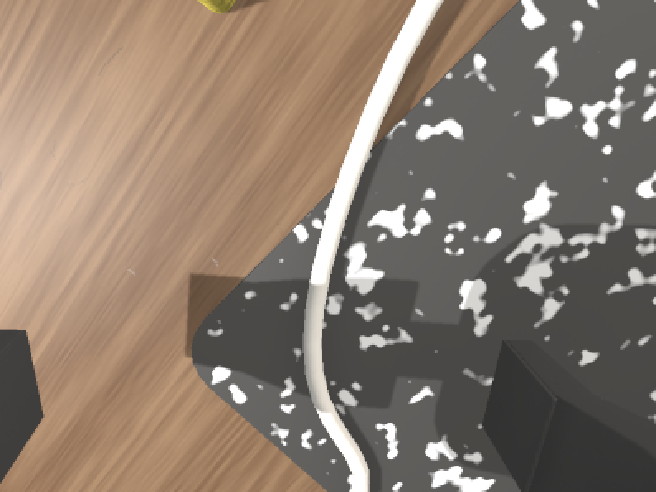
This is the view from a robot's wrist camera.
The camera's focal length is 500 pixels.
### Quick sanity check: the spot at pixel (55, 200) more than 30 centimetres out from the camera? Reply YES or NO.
NO

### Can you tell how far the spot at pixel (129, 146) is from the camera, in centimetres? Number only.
12.8

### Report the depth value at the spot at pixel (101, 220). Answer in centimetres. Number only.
13.2

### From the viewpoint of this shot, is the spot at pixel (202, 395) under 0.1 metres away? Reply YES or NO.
NO

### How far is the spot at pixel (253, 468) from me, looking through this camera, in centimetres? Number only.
15.0

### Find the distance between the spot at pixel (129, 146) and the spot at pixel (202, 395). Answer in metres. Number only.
0.075

